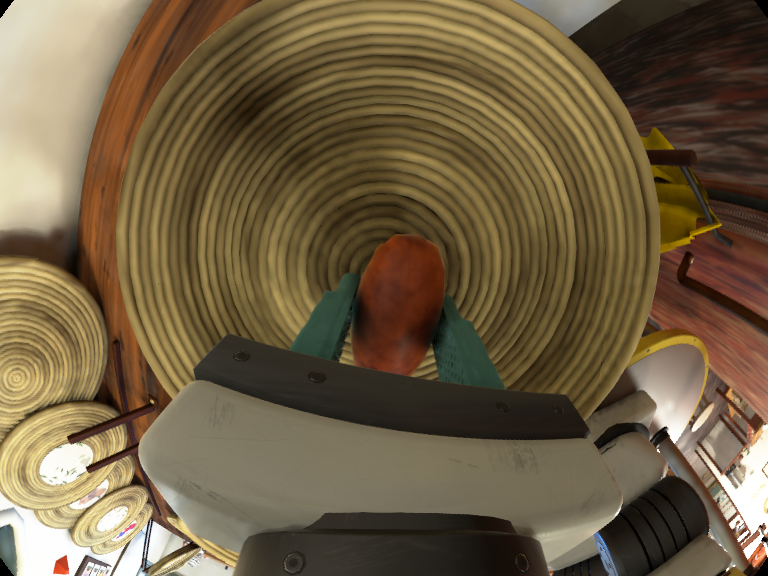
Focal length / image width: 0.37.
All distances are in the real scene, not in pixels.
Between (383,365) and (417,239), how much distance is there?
0.219 feet

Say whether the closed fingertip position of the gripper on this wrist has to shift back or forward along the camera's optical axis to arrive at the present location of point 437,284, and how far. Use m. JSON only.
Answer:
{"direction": "back", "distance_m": 0.049}

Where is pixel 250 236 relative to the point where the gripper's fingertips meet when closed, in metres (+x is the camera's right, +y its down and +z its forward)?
(-0.109, -0.047, 0.010)

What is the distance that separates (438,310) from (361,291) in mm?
41

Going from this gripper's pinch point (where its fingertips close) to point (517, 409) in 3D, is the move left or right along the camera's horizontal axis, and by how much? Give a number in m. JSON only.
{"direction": "right", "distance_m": 0.030}

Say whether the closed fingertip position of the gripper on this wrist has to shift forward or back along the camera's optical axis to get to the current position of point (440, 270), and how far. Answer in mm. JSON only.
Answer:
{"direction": "back", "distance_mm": 48}

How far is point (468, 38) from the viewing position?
0.342 ft

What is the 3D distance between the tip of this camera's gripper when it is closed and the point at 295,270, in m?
0.079

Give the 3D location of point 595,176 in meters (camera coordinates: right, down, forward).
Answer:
(0.129, -0.068, 0.129)

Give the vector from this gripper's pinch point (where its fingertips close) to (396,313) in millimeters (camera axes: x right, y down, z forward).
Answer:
(-2, 4, -53)

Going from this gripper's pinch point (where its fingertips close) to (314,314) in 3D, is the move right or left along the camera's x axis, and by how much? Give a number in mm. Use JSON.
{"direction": "left", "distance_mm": 37}

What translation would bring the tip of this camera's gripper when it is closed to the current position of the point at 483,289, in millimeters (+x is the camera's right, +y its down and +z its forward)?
(67, -7, 17)

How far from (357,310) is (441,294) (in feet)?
0.144

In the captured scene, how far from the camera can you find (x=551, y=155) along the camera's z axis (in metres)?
0.146

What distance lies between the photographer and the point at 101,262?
0.216 metres

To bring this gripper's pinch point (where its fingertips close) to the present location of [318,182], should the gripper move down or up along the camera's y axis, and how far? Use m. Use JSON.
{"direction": "up", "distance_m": 0.080}

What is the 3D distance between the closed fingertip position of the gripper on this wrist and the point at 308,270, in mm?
69

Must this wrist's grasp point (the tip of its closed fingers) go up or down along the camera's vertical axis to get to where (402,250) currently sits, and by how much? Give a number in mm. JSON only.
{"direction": "up", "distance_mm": 26}

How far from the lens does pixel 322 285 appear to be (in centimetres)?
20.6

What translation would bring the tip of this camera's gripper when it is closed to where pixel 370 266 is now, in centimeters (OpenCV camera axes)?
(-1.4, -1.9, -4.0)
